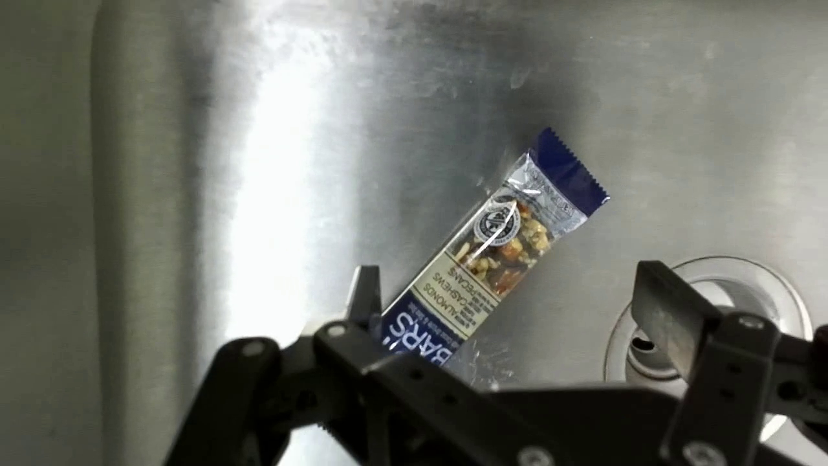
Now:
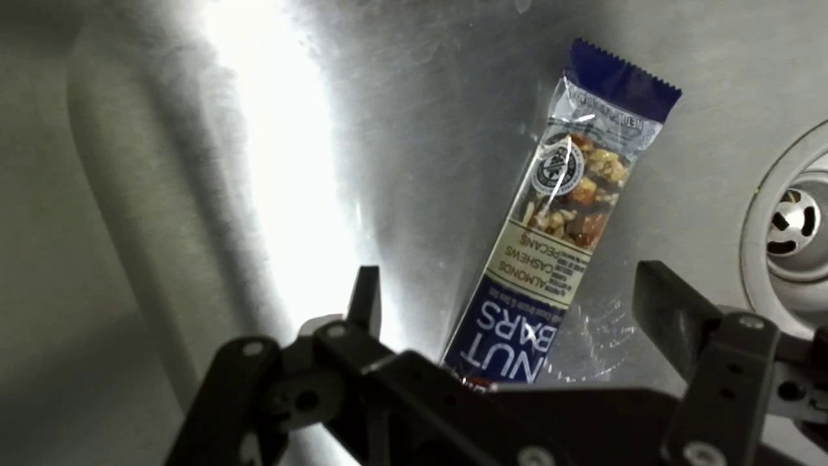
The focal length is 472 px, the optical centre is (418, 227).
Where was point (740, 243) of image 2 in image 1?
[613, 330]
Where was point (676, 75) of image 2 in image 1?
[610, 183]
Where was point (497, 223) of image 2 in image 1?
[434, 250]
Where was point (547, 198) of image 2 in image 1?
[481, 244]
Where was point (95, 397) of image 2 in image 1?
[6, 282]
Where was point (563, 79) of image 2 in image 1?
[526, 154]
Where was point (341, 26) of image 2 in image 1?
[365, 39]
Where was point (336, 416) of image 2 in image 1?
on the gripper
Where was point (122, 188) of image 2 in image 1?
[111, 99]
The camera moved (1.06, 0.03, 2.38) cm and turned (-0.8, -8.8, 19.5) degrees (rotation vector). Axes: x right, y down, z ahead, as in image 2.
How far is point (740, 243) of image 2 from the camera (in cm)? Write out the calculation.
In image 1: (613, 330)
Lens distortion: small
Corrected for the turn = (613, 330) rotated by (0.8, 8.8, -19.5) degrees = (728, 242)
Disparity in x = 728 − 740 = -12 px
Pixels from centre = 728 − 418 = 310 px
Depth = (focal length × move right − pixels from centre × move ahead) ÷ disparity = (472 × 1.06 − 310 × 2.38) ÷ (-12) = (500.32 − 737.8) ÷ (-12) = -237.48 ÷ (-12) = 19.8 cm
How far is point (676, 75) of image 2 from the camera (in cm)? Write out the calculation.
In image 1: (610, 183)
Lens distortion: small
Corrected for the turn = (610, 183) rotated by (0.8, 8.8, -19.5) degrees = (670, 94)
Disparity in y = 94 − 75 = 19 px
Pixels from centre = 94 − 227 = -133 px
Depth = (focal length × move down − pixels from centre × move ahead) ÷ disparity = (472 × 0.03 − (-133) × 2.38) ÷ 19 = (14.16 − (-316.54)) ÷ 19 = 330.7 ÷ 19 = 17.4 cm
